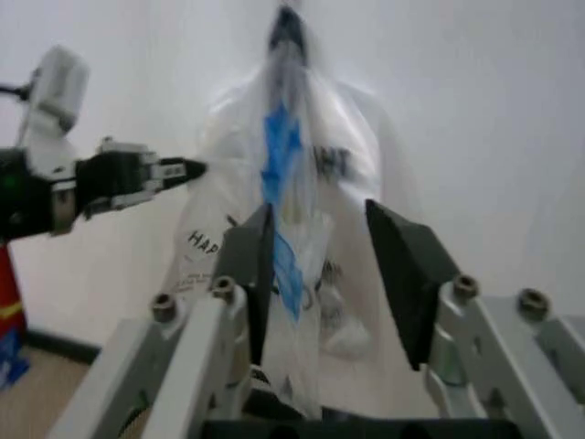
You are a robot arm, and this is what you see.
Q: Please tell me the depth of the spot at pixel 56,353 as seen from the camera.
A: I'd say 32.3 inches.
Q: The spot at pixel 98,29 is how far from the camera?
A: It's 22.6 inches away.
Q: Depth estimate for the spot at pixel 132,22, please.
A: The depth is 21.7 inches.
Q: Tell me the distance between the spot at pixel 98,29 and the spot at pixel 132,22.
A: 3.2 inches
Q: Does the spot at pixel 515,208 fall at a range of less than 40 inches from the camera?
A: Yes
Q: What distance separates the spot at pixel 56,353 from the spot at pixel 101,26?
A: Looks like 26.5 inches.
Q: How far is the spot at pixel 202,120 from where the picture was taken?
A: Looks like 21.8 inches.
